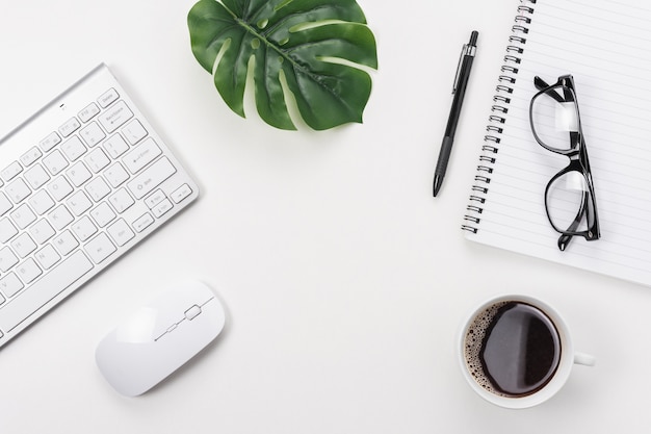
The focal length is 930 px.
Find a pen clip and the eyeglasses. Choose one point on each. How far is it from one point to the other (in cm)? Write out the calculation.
Pen clip: at (461, 58), depth ≈ 77.4 cm
Eyeglasses: at (569, 144), depth ≈ 76.5 cm
Difference in the image plane ≈ 11.3 cm
Depth difference = 77.4 - 76.5 = 0.9 cm
Total distance = √(difference in the image plane² + depth difference²) = √(11.3² + 0.9²) = 11.3 cm
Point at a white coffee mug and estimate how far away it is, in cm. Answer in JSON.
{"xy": [555, 377], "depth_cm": 73.3}
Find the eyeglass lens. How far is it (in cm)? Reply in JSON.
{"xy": [555, 118], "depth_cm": 76.5}
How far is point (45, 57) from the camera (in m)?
0.77
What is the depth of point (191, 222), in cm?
77.6
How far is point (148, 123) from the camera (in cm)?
75.5
